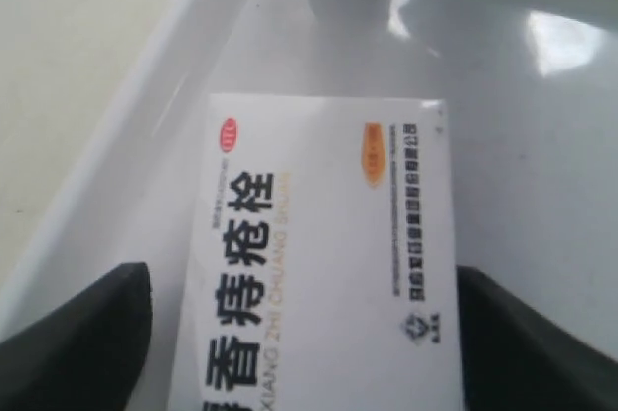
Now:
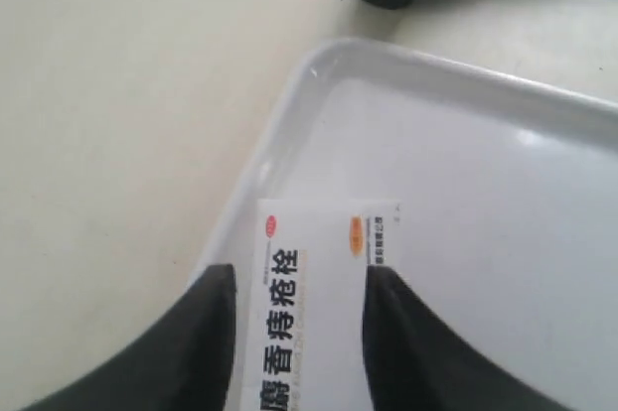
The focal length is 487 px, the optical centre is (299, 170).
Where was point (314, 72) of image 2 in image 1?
out of view
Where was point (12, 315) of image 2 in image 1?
out of view
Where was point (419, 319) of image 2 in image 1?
on the gripper
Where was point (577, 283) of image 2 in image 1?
out of view
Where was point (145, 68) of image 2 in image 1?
out of view
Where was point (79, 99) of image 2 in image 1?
out of view
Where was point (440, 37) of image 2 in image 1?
out of view
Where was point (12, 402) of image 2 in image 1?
out of view
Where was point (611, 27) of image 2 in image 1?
out of view
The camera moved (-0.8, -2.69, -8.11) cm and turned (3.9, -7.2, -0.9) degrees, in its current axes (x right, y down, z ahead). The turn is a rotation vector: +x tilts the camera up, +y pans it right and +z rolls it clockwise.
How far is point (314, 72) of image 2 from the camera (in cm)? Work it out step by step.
In image 1: out of view, so can't triangulate
Depth ≈ 26.6 cm
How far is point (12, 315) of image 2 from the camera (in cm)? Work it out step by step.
In image 1: out of view, so can't triangulate
Depth ≈ 23.9 cm
